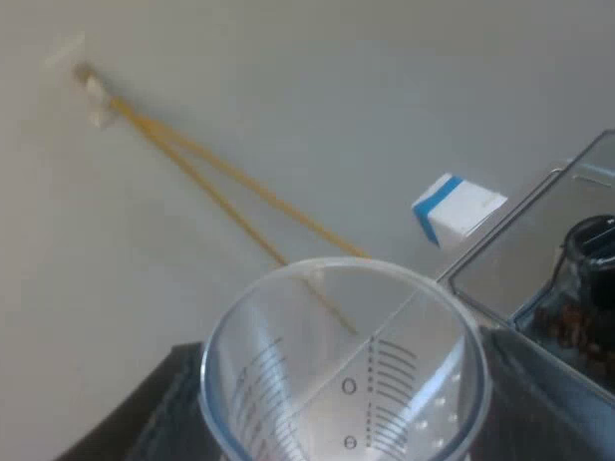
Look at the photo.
In three-dimensional space, how far apart are the point at (316, 12) and the point at (370, 421)? Report lengths in inches.
=> 34.5 in
How much farther than the point at (1, 133) is the point at (232, 240) from the camera? Report lengths in inches.
=> 8.3 in
What distance separates the point at (562, 91) from the camera? Report lengths in inches.
=> 41.4 in
How much more depth does the point at (485, 95) have than the point at (370, 421)? Report lengths in inches.
=> 34.1 in
Report the depth value at the point at (316, 12). Report lengths in inches.
=> 36.8 in
What depth would a depth sensor at the camera report for the point at (387, 137)? Report lengths in inches.
=> 39.6 in
